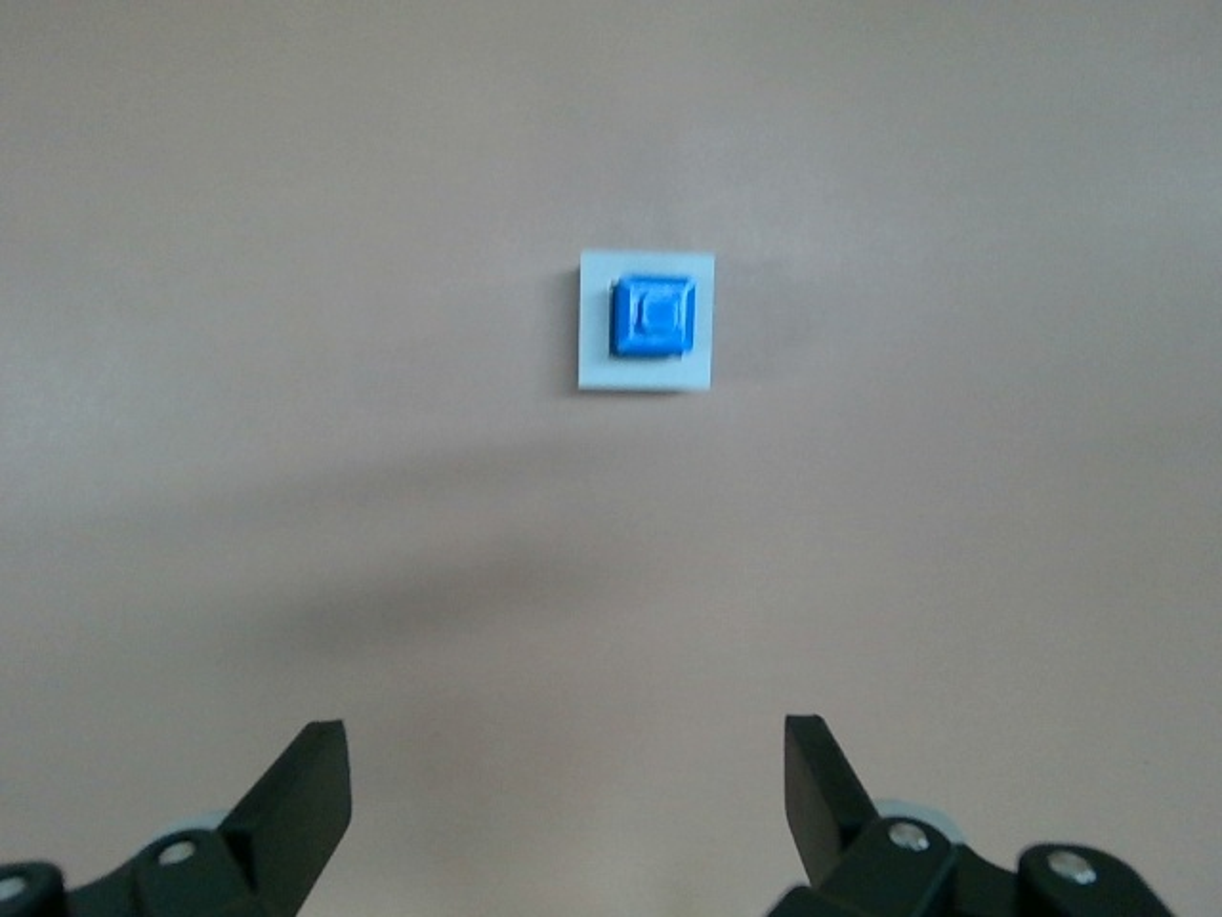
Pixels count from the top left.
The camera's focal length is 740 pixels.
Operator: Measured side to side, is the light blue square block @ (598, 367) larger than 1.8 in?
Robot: Yes.
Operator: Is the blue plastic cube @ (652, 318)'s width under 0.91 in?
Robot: No.
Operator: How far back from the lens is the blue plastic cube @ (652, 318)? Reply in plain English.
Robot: Close to 18.2 in.
